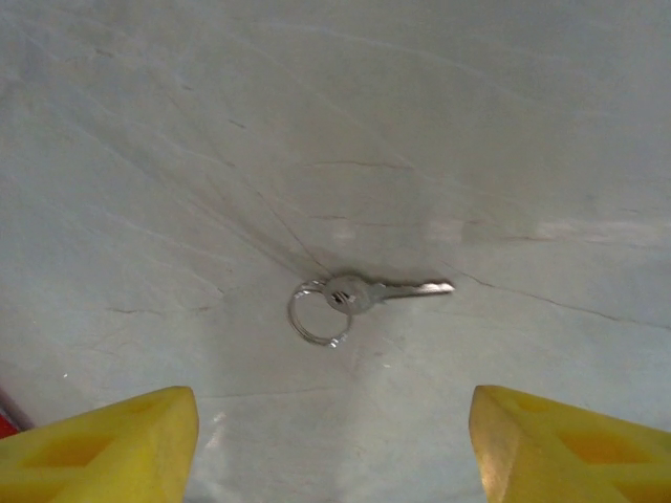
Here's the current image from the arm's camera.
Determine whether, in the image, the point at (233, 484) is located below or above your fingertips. The point at (233, 484) appears below the fingertips in the image.
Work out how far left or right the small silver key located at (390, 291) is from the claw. For the small silver key located at (390, 291): 2 cm to the right.
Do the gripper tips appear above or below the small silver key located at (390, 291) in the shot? In the shot, the gripper tips are below the small silver key located at (390, 291).
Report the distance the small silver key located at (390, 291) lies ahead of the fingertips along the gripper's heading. Approx. 4 cm.
